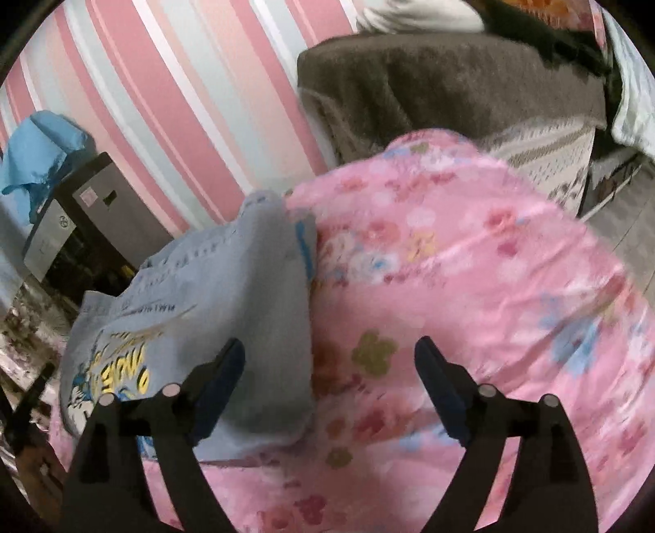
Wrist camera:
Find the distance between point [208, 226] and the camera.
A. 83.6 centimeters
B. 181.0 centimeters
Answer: A
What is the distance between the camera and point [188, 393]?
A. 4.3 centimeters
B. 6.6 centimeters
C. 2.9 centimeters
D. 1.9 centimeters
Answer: B
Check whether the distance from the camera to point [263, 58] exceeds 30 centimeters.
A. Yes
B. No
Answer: A
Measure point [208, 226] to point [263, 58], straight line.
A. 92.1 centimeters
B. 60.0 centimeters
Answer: B
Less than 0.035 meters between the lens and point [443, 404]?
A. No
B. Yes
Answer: A
